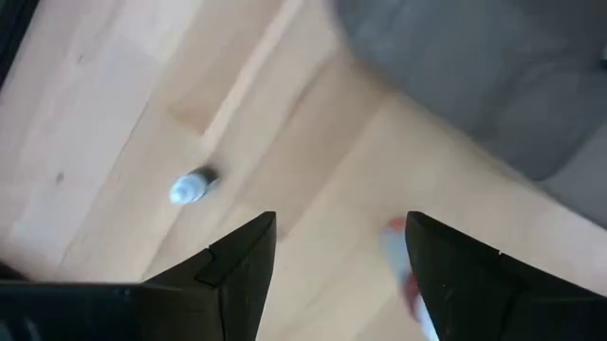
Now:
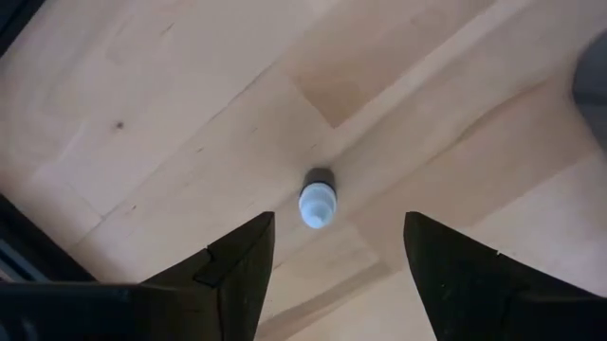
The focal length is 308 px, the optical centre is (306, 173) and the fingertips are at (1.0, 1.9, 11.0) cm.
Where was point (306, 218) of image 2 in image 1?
[179, 199]
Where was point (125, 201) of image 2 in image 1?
[77, 234]
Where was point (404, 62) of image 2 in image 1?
[234, 71]
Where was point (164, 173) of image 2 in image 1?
[99, 204]
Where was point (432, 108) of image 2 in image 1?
[265, 97]
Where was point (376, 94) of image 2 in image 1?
[222, 100]
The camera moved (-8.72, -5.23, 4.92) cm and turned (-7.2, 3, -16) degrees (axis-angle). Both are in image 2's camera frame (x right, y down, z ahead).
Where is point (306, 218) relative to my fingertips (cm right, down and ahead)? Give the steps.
Same point in image 1: (179, 199)
Lens distortion: small
Corrected for the turn = (179, 199) rotated by (7.2, -3, 16) degrees = (162, 122)
Shift in x = 162 - 306 = -144 px
Pixels from centre = 162 - 306 = -144 px
Depth = (focal length * move right - pixels from centre * move ahead) / shift = (308 * (-8.72) - (-144) * 4.92) / (-144) = (-2685.76 - (-708.48)) / (-144) = -1977.28 / (-144) = 13.7 cm
Right of the camera = (x - centre x) * depth / focal length = (306 - 306) * 13.7 / 308 = 0.0 cm
Down from the camera = (y - centre y) * depth / focal length = (218 - 173) * 13.7 / 308 = 2.0 cm
From the fingertips = (right, down, depth) - fingertips = (0.0, 2.0, 13.7) - (1.0, 1.9, 11.0) = (-1.0, 0.1, 2.7) cm
Between the fingers? no
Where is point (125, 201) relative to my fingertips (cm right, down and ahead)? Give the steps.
Same point in image 1: (77, 234)
Lens distortion: small
Corrected for the turn = (77, 234) rotated by (7.2, -3, 16) degrees = (49, 127)
Shift in x = 49 - 125 = -76 px
Pixels from centre = 49 - 306 = -257 px
Depth = (focal length * move right - pixels from centre * move ahead) / shift = (308 * (-8.72) - (-257) * 4.92) / (-76) = (-2685.76 - (-1264.44)) / (-76) = -1421.32 / (-76) = 18.7 cm
Right of the camera = (x - centre x) * depth / focal length = (125 - 306) * 18.7 / 308 = -11.0 cm
Down from the camera = (y - centre y) * depth / focal length = (201 - 173) * 18.7 / 308 = 1.7 cm
From the fingertips = (right, down, depth) - fingertips = (-11.0, 1.7, 18.7) - (1.0, 1.9, 11.0) = (-12.0, -0.2, 7.7) cm
Between the fingers? no
